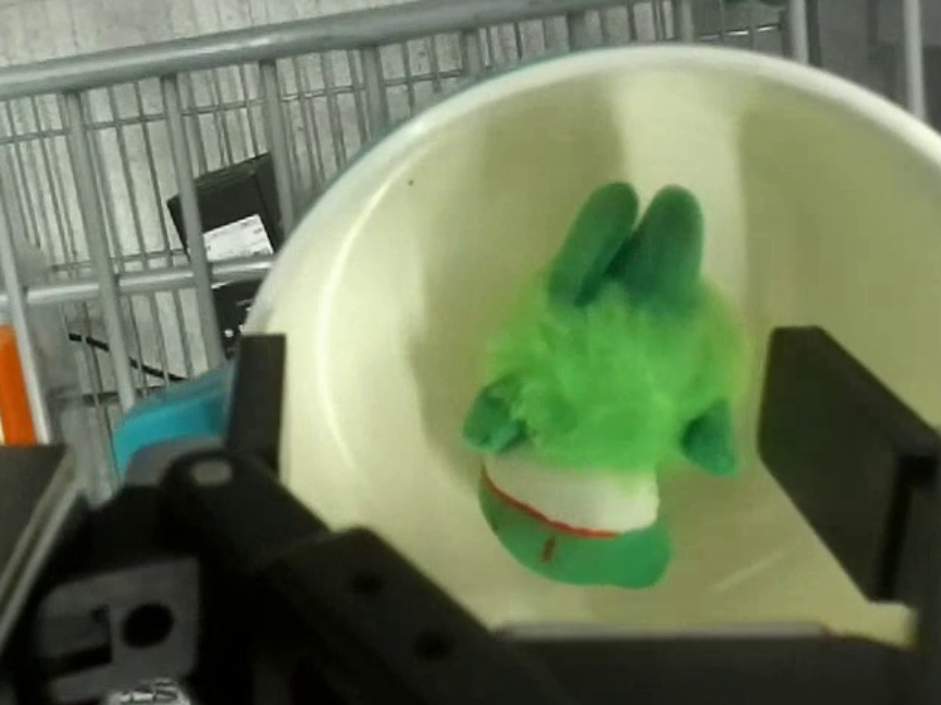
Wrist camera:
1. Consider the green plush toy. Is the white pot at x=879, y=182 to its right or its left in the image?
Right.
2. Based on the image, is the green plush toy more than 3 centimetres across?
Yes.
